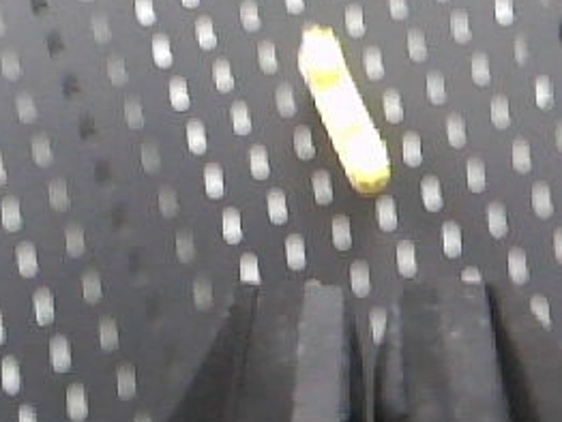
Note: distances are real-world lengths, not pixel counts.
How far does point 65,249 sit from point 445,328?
0.865ft

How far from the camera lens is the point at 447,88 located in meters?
0.345

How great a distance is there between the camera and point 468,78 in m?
0.344

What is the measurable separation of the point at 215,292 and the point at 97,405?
4.9 cm

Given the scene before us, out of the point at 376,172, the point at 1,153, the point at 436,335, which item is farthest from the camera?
the point at 1,153

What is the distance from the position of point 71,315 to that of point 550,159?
0.160 m

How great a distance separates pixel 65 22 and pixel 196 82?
0.050 meters

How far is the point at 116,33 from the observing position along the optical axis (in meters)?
0.360

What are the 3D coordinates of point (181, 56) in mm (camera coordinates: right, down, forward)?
(-34, -52, 356)

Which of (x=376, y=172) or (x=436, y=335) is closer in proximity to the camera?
(x=436, y=335)

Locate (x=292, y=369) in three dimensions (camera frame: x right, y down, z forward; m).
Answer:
(0.001, 0.014, 0.097)

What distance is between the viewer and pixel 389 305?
0.338 metres

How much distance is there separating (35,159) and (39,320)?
5.2cm

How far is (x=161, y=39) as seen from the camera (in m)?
0.358

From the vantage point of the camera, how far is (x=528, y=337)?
0.328 ft

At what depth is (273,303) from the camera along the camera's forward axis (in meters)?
0.108

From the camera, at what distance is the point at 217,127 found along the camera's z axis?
352mm

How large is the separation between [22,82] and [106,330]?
8.8cm

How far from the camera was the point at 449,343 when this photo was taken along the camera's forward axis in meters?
0.100

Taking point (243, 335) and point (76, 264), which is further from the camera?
point (76, 264)

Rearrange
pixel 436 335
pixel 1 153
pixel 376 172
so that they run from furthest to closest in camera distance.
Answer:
pixel 1 153 > pixel 376 172 > pixel 436 335

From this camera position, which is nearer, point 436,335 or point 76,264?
point 436,335

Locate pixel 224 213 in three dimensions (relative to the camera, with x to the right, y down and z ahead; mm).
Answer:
(-18, 1, 348)
